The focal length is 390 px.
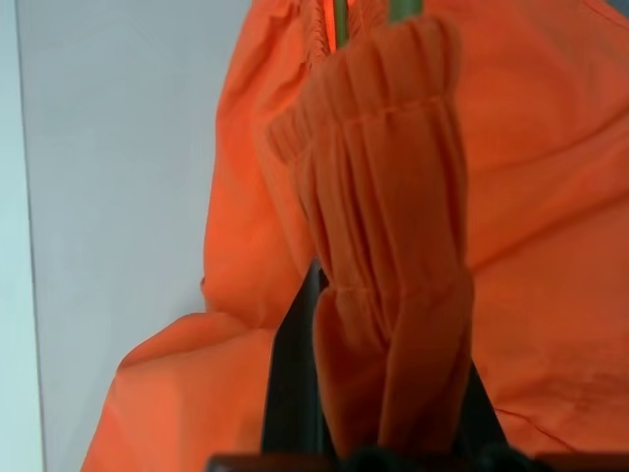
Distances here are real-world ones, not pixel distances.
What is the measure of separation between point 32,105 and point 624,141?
408 millimetres

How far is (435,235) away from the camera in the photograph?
7.8 cm

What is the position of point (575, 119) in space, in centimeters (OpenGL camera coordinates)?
(11.8, 5.3, -17.2)

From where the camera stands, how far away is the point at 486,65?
0.605 feet

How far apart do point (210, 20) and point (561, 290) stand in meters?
0.295

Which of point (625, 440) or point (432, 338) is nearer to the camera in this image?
point (432, 338)

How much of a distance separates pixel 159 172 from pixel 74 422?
0.546 ft

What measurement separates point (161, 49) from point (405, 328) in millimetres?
312

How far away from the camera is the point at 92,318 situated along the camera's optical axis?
0.824 ft

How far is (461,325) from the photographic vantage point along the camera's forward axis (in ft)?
0.243

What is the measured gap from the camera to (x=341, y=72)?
8.3cm

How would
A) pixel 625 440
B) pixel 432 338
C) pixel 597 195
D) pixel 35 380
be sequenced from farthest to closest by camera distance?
pixel 35 380 → pixel 597 195 → pixel 625 440 → pixel 432 338

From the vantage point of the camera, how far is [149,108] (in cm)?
28.8

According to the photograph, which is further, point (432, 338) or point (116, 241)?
point (116, 241)

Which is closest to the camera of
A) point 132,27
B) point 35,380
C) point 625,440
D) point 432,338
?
point 432,338

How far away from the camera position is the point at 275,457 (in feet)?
0.191

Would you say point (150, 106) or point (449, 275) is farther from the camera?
point (150, 106)

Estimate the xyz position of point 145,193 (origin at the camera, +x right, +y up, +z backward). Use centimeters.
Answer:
(-11.5, 3.0, -26.7)

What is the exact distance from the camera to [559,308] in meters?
0.154

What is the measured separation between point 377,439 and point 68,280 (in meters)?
0.266

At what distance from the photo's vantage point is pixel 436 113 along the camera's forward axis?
0.264 feet

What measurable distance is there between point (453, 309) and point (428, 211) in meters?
0.020

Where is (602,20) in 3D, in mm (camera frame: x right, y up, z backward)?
(136, 102, -180)
